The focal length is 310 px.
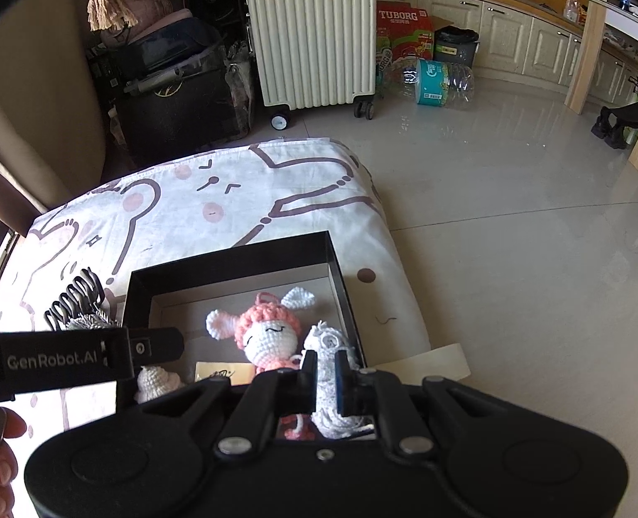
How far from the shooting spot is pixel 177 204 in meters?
0.434

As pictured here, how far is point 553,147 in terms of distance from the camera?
827 mm

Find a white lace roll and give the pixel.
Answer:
(328, 366)

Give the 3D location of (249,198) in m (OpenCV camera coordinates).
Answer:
(-0.097, -0.086, 0.423)

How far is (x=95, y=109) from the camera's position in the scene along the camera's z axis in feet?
2.378

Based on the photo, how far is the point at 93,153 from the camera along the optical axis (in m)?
0.726

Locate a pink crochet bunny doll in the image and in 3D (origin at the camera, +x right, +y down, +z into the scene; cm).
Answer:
(268, 329), at (-4.0, 5.4, 23.5)

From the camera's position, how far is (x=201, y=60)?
27.78 inches

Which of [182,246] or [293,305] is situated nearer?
[293,305]

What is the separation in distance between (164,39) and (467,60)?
110.9 centimetres

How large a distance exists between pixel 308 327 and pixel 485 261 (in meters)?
0.423

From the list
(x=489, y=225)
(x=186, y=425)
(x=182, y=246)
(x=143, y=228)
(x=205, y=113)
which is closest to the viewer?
(x=186, y=425)

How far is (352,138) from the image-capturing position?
0.831 m

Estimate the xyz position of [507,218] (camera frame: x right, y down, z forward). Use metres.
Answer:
(0.427, -0.100, 0.607)

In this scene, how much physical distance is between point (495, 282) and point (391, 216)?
0.249 metres

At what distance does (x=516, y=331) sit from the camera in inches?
17.44

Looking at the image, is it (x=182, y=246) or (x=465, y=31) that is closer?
(x=182, y=246)

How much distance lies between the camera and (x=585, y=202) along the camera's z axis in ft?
2.113

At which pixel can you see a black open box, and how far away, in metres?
(234, 262), 0.285 metres

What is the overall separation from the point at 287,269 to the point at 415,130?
2.477ft

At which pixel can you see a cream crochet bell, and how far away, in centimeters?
(155, 381), 20.8 centimeters
